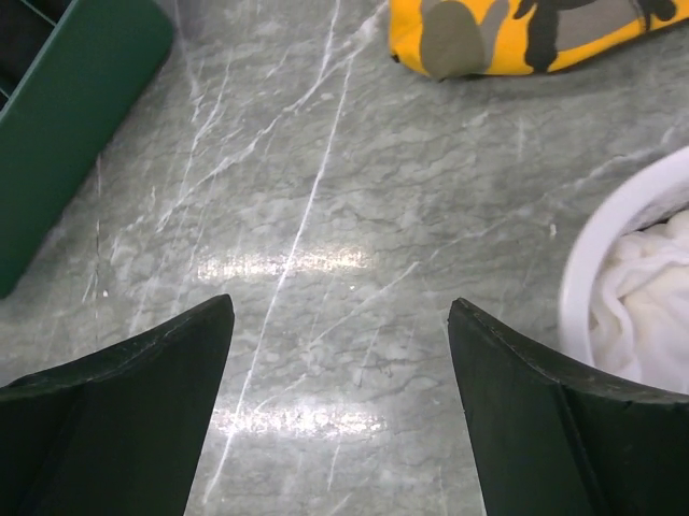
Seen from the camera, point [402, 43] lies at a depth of 25 centimeters.
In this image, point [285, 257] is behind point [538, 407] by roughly 22 centimeters.
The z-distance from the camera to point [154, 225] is 33 centimeters.
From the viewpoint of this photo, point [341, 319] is 28 centimeters away.
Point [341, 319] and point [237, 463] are 13 centimeters apart.
